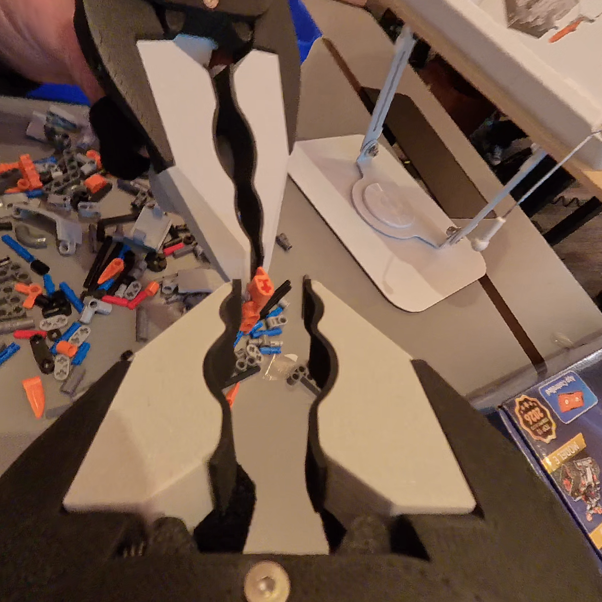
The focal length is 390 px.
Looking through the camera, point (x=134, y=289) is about 25.7 centimeters away.
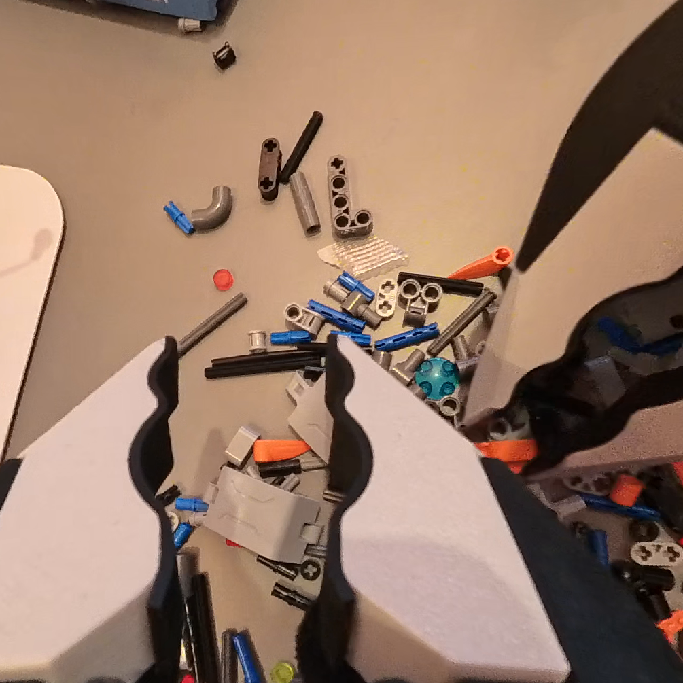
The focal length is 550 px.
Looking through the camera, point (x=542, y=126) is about 23.5 centimeters away.
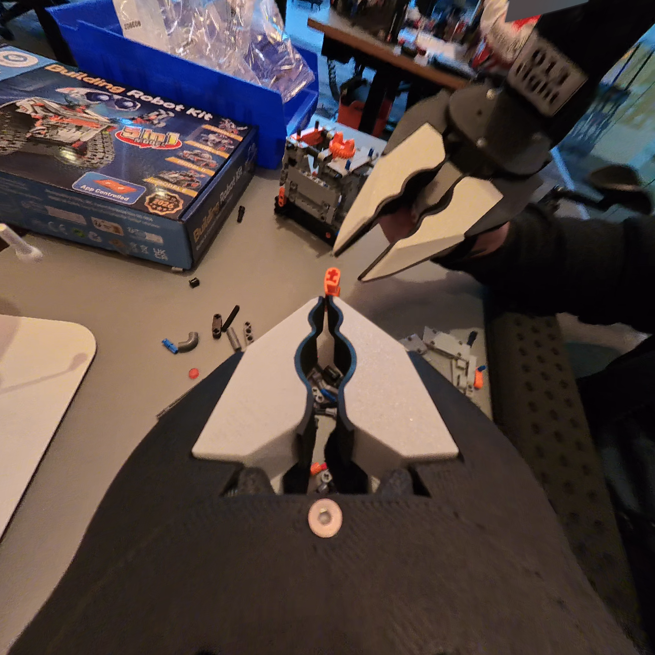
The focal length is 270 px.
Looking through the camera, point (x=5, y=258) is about 25.3 centimeters away.
